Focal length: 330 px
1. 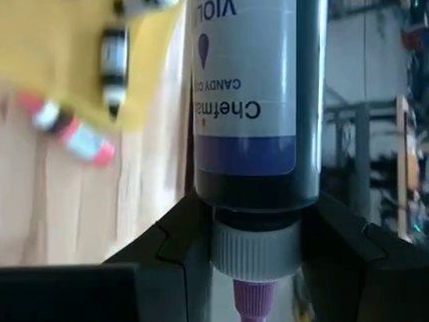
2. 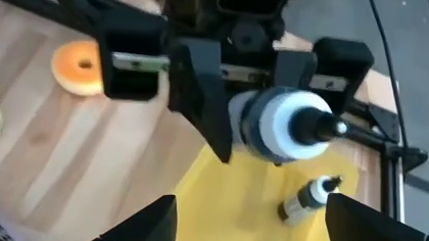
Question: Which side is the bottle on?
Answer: Right.

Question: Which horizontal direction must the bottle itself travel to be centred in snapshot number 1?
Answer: Right.

